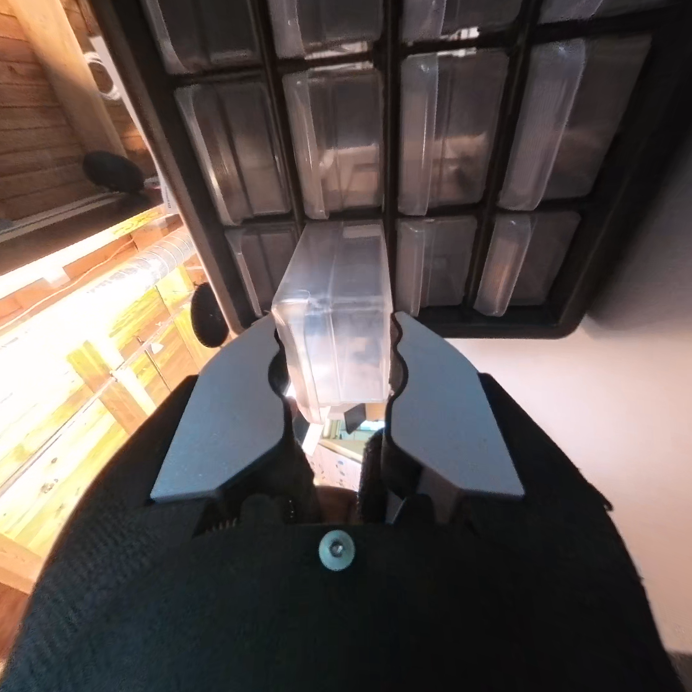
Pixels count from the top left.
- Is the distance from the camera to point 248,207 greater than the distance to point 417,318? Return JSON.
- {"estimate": false}
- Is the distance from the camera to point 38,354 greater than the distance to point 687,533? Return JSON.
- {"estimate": true}
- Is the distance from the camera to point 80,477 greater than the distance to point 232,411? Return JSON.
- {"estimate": true}
